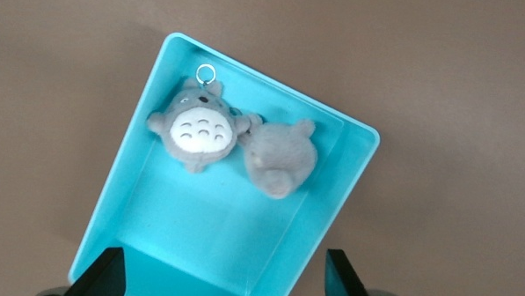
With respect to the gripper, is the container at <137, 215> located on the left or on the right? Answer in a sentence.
It's left for the container at <137, 215>.
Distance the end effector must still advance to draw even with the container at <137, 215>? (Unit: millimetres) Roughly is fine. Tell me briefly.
About 320 mm.
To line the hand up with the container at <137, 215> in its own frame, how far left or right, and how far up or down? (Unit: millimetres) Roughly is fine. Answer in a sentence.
It's 147 mm left and 76 mm down in the gripper's frame.
